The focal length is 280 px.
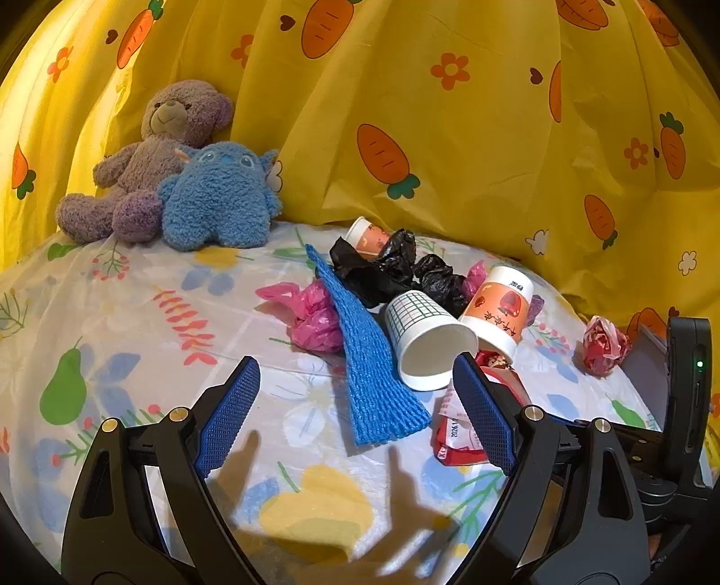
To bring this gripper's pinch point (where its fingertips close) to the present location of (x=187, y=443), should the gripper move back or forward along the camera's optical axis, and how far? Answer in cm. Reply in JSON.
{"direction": "back", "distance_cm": 7.0}

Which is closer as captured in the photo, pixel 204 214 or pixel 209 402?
pixel 209 402

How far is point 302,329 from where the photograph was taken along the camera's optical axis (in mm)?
217

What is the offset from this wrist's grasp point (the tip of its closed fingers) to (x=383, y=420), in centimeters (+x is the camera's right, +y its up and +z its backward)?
(1.7, -5.1, -3.1)

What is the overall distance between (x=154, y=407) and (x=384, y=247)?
0.296m

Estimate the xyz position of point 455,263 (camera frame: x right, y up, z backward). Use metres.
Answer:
(0.175, 0.041, -0.463)

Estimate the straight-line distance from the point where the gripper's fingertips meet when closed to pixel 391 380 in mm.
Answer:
76

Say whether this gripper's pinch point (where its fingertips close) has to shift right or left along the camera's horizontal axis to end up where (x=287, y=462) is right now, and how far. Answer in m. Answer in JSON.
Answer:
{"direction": "left", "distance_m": 0.042}

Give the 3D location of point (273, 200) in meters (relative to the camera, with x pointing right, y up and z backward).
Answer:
(-0.131, 0.137, -0.408)

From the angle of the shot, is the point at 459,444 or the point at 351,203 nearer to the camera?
the point at 459,444

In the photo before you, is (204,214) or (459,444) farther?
(204,214)

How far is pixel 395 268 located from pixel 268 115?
36.1 cm

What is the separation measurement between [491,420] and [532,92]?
1.657 feet

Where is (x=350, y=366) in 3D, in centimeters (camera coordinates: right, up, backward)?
(-0.4, -5.1, -16.9)

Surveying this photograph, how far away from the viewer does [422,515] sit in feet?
0.392

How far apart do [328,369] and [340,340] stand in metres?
0.027

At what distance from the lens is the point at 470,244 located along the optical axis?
1.717ft

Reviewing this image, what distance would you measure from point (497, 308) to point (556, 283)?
0.486 meters

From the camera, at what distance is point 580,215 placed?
48.0 cm

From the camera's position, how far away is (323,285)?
0.734 ft

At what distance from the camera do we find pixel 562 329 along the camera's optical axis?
1.130ft

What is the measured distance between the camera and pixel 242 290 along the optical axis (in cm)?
28.9

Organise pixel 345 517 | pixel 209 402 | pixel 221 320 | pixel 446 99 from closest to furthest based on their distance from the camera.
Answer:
pixel 209 402 → pixel 345 517 → pixel 221 320 → pixel 446 99

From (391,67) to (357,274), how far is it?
1.364ft

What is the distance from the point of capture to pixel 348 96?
330 millimetres

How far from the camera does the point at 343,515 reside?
11.6 cm

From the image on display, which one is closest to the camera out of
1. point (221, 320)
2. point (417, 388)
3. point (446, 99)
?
point (417, 388)
